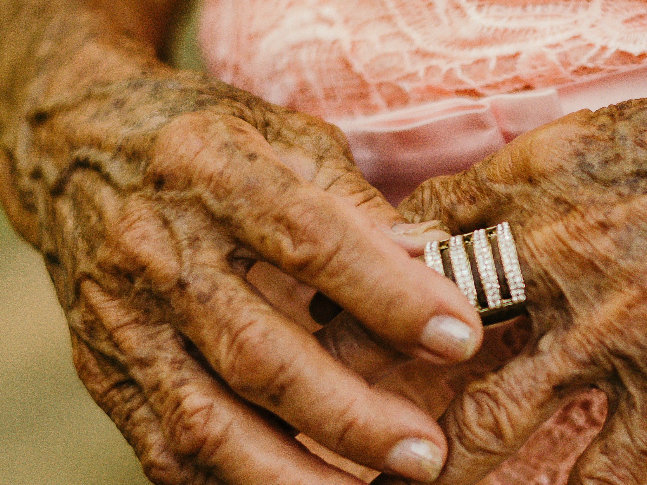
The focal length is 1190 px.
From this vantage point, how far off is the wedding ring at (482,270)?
The camera is 27 cm from the wedding ring at (482,270).
